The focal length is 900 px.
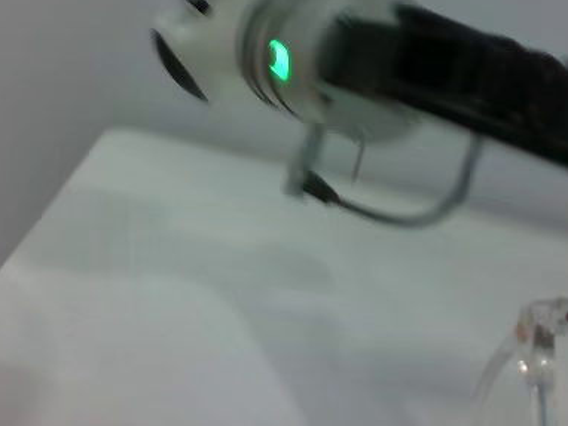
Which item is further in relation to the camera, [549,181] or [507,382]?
[549,181]

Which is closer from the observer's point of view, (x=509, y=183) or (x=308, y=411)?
(x=308, y=411)

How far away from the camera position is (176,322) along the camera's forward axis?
533 millimetres

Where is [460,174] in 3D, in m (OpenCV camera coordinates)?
(0.159, -0.035, 0.811)

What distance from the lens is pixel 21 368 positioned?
18.11 inches

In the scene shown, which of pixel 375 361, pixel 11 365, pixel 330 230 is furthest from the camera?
pixel 330 230

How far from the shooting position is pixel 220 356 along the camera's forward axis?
0.514 meters

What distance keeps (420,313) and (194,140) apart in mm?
290

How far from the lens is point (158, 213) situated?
0.656m

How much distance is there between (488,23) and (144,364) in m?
0.436

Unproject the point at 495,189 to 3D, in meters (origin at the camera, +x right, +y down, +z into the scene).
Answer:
(0.193, -0.022, 0.818)

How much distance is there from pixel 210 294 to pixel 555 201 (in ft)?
1.280

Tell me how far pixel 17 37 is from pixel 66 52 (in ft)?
0.144

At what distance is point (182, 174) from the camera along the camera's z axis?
2.391 ft

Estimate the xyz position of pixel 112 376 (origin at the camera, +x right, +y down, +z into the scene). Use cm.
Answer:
(-8.9, 8.5, 47.3)

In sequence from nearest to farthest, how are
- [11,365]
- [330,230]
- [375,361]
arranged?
[11,365] < [375,361] < [330,230]

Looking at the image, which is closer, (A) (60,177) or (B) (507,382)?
(B) (507,382)

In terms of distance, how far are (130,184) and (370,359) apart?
0.805ft

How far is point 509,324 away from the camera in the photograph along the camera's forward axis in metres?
0.637

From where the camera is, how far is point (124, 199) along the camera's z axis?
0.662 metres

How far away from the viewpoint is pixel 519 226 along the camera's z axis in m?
0.802

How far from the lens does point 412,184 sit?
32.18 inches

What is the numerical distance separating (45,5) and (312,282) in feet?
1.156
